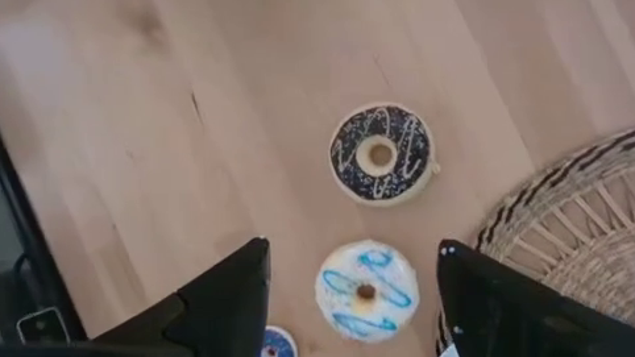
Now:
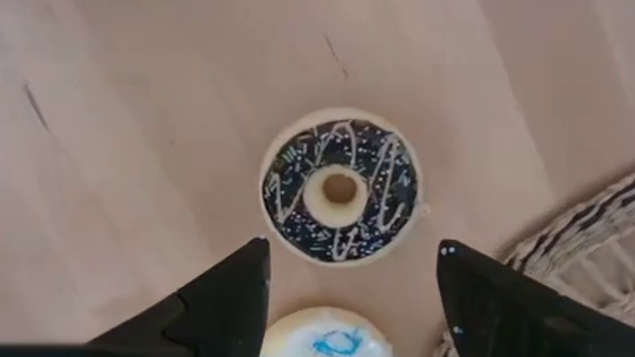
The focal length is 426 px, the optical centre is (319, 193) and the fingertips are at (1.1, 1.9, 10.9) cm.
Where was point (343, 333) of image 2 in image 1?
[379, 252]
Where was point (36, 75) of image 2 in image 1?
[199, 89]
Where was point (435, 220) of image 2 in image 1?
[446, 179]
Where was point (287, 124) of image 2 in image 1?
[348, 111]
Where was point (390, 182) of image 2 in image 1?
[411, 144]
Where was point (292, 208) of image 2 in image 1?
[348, 162]
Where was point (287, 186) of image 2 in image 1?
[346, 148]
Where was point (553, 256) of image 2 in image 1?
[533, 207]
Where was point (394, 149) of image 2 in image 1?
[414, 124]
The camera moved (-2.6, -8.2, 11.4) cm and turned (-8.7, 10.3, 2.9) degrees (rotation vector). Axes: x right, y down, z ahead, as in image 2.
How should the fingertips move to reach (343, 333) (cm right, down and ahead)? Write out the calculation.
Same point in image 1: (379, 252)
Lens distortion: small
With the camera's turn undone = (379, 252) rotated by (8.7, -10.3, -2.9) degrees = (303, 185)
Shift in y = 185 - 333 = -148 px
Pixels from centre = 185 - 193 = -8 px
Depth = (focal length * move down - pixels from centre * move ahead) / shift = (426 * (-8.2) - (-8) * 11.4) / (-148) = (-3493.2 - (-91.2)) / (-148) = -3402 / (-148) = 23.0 cm
Right of the camera = (x - centre x) * depth / focal length = (343 - 319) * 23.0 / 426 = 1.3 cm
Down from the camera = (y - centre y) * depth / focal length = (333 - 193) * 23.0 / 426 = 7.6 cm
Offset = (right, down, depth) - fingertips = (1.3, 7.6, 23.0) - (1.1, 1.9, 10.9) = (0.2, 5.7, 12.1) cm
If I closed now, would that point be between the fingertips? no
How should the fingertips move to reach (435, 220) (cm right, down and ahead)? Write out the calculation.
Same point in image 1: (446, 179)
Lens distortion: small
With the camera's turn undone = (446, 179) rotated by (8.7, -10.3, -2.9) degrees = (365, 111)
Shift in y = 111 - 220 = -109 px
Pixels from centre = 111 - 193 = -82 px
Depth = (focal length * move down - pixels from centre * move ahead) / shift = (426 * (-8.2) - (-82) * 11.4) / (-109) = (-3493.2 - (-934.8)) / (-109) = -2558.4 / (-109) = 23.5 cm
Right of the camera = (x - centre x) * depth / focal length = (435 - 319) * 23.5 / 426 = 6.4 cm
Down from the camera = (y - centre y) * depth / focal length = (220 - 193) * 23.5 / 426 = 1.5 cm
Offset = (right, down, depth) - fingertips = (6.4, 1.5, 23.5) - (1.1, 1.9, 10.9) = (5.3, -0.4, 12.6) cm
If I closed now, would that point be between the fingertips? no
